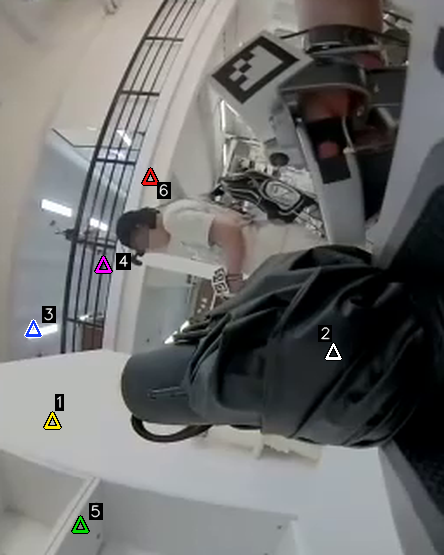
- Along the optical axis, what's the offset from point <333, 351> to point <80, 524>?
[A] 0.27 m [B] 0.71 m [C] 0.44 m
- [A] 0.27 m
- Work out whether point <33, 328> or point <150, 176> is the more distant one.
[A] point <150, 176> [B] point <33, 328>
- [B] point <33, 328>
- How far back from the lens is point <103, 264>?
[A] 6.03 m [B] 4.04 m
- [B] 4.04 m
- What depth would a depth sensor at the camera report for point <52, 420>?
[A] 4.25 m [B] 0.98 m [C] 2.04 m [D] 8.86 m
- [B] 0.98 m
